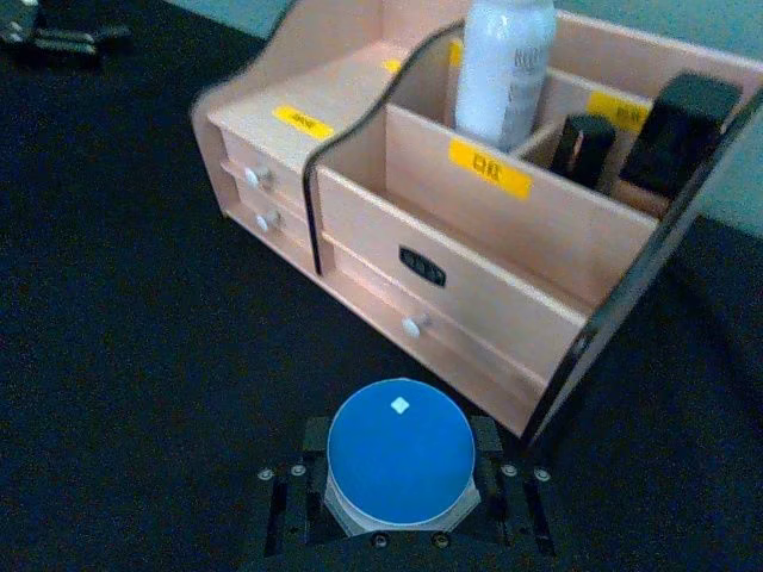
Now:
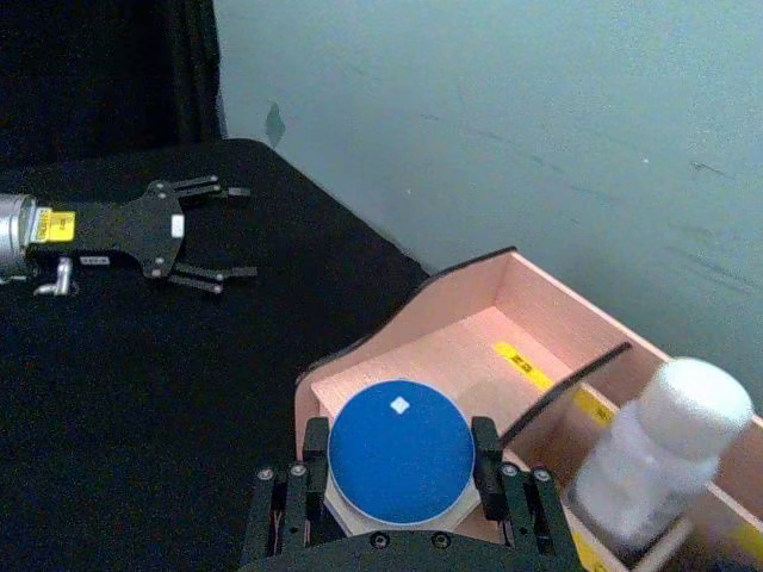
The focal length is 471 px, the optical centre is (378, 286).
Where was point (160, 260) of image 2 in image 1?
[16, 25]
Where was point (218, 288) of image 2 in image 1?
[91, 49]
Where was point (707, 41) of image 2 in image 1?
out of view
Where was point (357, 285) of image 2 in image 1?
hidden
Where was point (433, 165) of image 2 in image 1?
out of view
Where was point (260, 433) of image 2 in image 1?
[185, 205]
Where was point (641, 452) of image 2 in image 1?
[487, 22]
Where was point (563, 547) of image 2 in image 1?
on the gripper
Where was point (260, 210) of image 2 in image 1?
[146, 47]
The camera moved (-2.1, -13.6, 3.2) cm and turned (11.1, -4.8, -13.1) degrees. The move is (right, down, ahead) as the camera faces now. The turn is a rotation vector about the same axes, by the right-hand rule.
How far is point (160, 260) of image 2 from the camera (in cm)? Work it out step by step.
In image 1: (16, 25)
Lens distortion: small
Without the rotation = (16, 25) rotated by (-11.1, 4.8, 13.1) degrees = (152, 84)
Parallax in y = 84 − 260 = -176 px
Pixels from centre = 84 − 286 = -202 px
Depth = (focal length × move down − pixels from centre × move ahead) ÷ parallax = (471 × (-13.6) − (-202) × 3.2) ÷ (-176) = (-6405.6 − (-646.4)) ÷ (-176) = -5759.2 ÷ (-176) = 32.7 cm
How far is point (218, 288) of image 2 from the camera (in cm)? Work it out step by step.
In image 1: (91, 49)
Lens distortion: small
Without the rotation = (91, 49) rotated by (-11.1, 4.8, 13.1) degrees = (206, 114)
Parallax in y = 114 − 288 = -174 px
Pixels from centre = 114 − 286 = -172 px
Depth = (focal length × move down − pixels from centre × move ahead) ÷ parallax = (471 × (-13.6) − (-172) × 3.2) ÷ (-174) = (-6405.6 − (-550.4)) ÷ (-174) = -5855.2 ÷ (-174) = 33.7 cm
